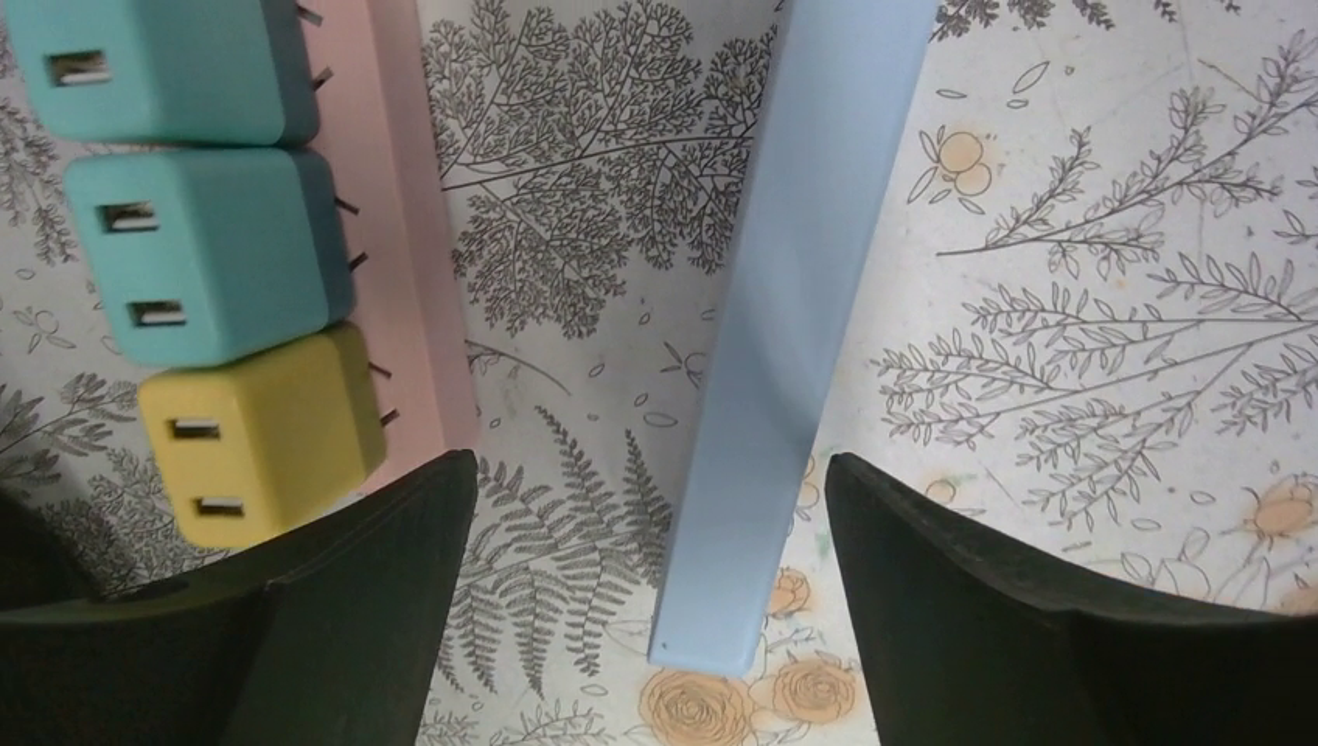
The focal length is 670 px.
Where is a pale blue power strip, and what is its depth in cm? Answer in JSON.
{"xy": [849, 61], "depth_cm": 12.3}
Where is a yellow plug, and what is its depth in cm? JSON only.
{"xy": [263, 426], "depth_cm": 13.7}
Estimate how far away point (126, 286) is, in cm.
12.5
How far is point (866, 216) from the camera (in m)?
0.131
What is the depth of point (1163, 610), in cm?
6.7
